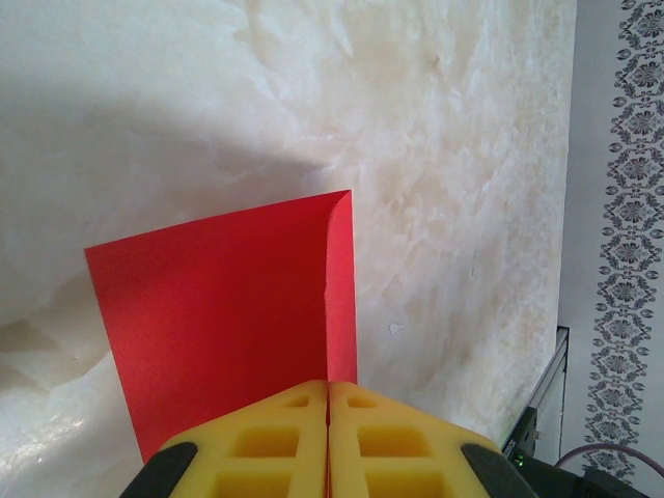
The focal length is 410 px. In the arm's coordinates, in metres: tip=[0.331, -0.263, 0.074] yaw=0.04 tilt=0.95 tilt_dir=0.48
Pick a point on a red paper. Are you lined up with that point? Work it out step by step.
Red paper: at (229, 308)
Spot straight below the gripper: (220, 360)
Offset right in the image ~ 0.003 m
Offset up in the image ~ 0.016 m
Image right, in the arm's axes = (cos(yaw), sin(yaw)) = (cos(0.04), sin(0.04)) = (0.999, 0.040)
Image up, in the arm's axes = (-sin(yaw), cos(yaw)) = (-0.040, 0.999)
Move = offset right * image right + offset up * image up = 0.003 * (0.999, 0.040) + 0.016 * (-0.040, 0.999) = (0.002, 0.016) m
Target = tip + move = (0.331, -0.263) + (0.002, 0.016) = (0.333, -0.247) m
Distance to move = sqrt(0.002**2 + 0.016**2) = 0.016 m
Lined up (within 0.02 m)? 0.016 < 0.02, so yes
